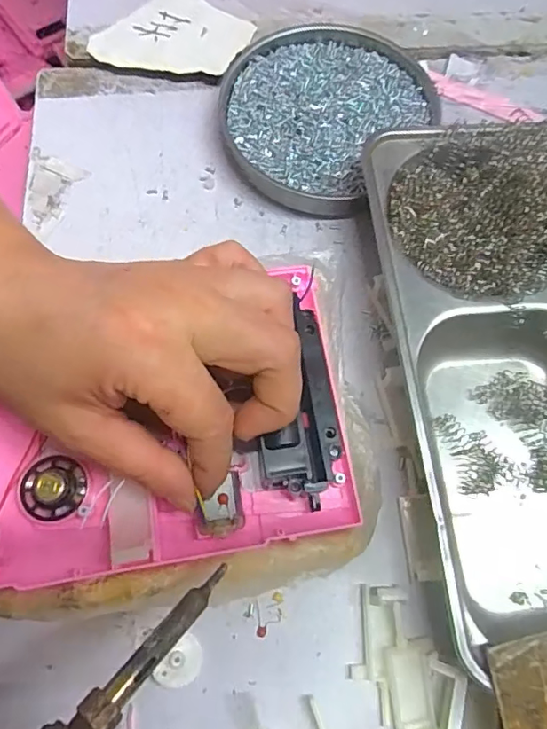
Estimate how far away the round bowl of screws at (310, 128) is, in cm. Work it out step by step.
Edge pixels: (217, 117), (441, 117)
Real size: about 14.7 cm
Size in pixels = 441 - 217 = 224 px
Focal length: about 520 px
Depth = focal length * real size / size in pixels = 520 * 14.7 / 224 = 34.1 cm
